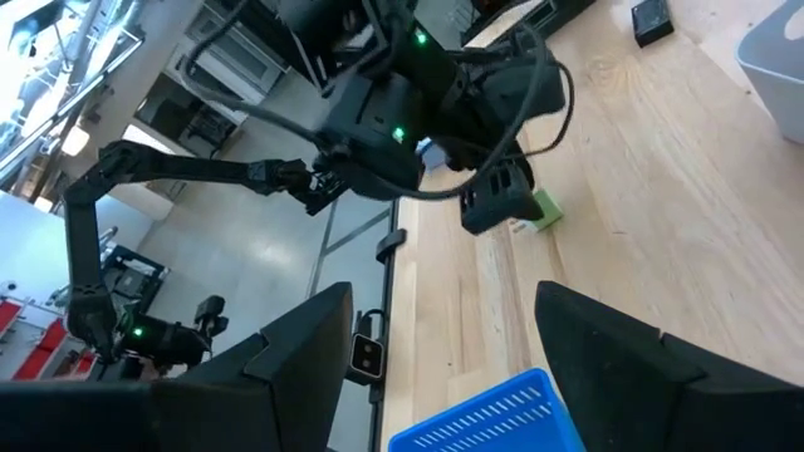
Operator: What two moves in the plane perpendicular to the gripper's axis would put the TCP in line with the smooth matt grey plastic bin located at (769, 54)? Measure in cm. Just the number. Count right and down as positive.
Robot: (24.0, -7.1)
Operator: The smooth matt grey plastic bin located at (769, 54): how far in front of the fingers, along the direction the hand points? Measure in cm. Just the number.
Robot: 20.6
